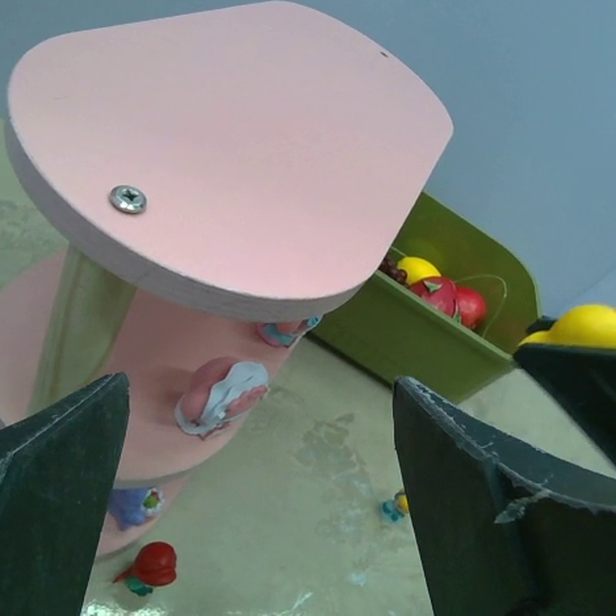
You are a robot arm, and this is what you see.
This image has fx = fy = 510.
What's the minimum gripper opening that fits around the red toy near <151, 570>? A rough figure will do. A grasp on the red toy near <151, 570> requires a jaw opening of about 31 mm.
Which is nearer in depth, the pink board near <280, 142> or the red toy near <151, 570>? Of the pink board near <280, 142> and the red toy near <151, 570>, the lower depth value goes to the pink board.
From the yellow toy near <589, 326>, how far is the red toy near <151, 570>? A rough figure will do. The yellow toy near <589, 326> and the red toy near <151, 570> sit about 355 mm from each other.
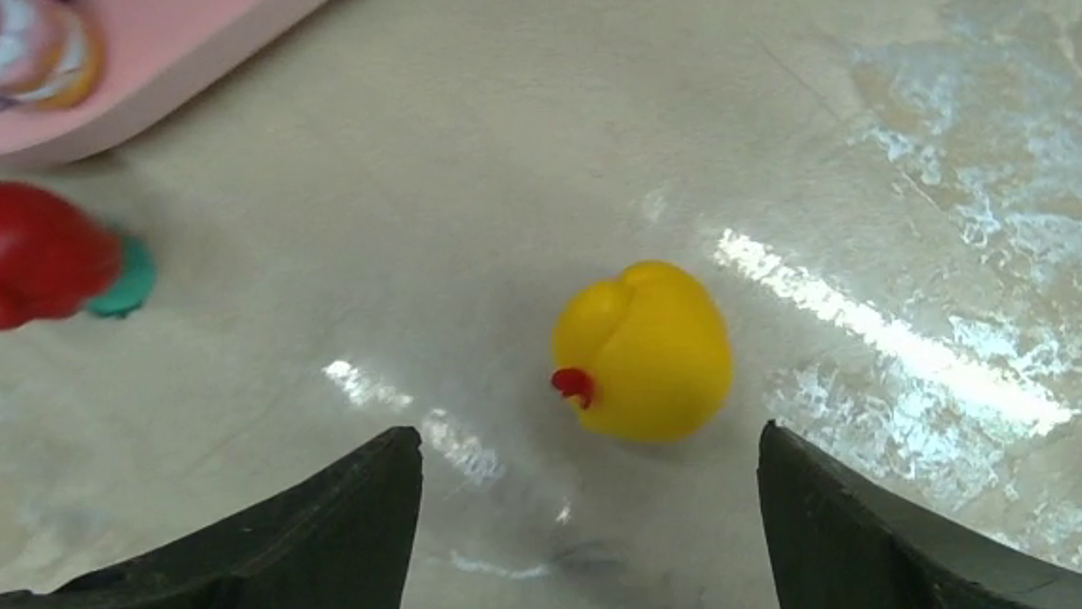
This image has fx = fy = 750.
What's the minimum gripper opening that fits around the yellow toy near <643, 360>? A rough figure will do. A grasp on the yellow toy near <643, 360> requires a jaw opening of about 35 mm.
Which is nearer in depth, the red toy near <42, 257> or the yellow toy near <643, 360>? Of the red toy near <42, 257> and the yellow toy near <643, 360>, the lower depth value goes to the yellow toy.
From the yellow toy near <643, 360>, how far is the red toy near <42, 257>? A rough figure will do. The yellow toy near <643, 360> and the red toy near <42, 257> sit about 139 mm from each other.
